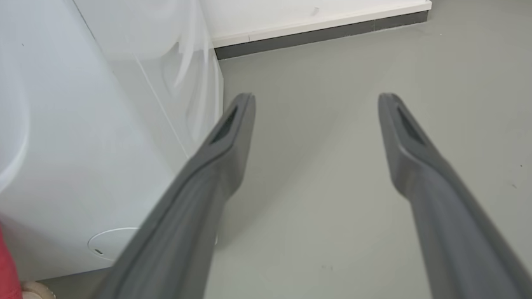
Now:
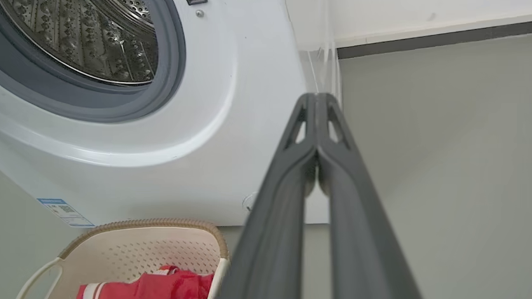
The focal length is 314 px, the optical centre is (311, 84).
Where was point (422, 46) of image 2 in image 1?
[307, 42]
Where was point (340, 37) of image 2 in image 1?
[218, 35]
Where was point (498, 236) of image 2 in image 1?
[378, 230]
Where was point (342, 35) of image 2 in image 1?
[220, 34]
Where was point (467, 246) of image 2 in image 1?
[349, 245]
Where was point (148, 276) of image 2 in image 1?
out of view
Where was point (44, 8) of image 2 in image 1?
out of view
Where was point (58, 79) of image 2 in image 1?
out of view
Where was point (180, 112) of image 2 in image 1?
out of view
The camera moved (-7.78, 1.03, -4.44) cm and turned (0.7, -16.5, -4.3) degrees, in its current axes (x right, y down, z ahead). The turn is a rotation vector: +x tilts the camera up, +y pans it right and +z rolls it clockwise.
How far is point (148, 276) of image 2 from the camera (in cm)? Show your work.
Match in image 1: out of view, so can't triangulate
Estimated depth ≈ 45.8 cm
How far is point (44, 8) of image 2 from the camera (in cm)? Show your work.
Match in image 1: out of view, so can't triangulate
Estimated depth ≈ 59.0 cm
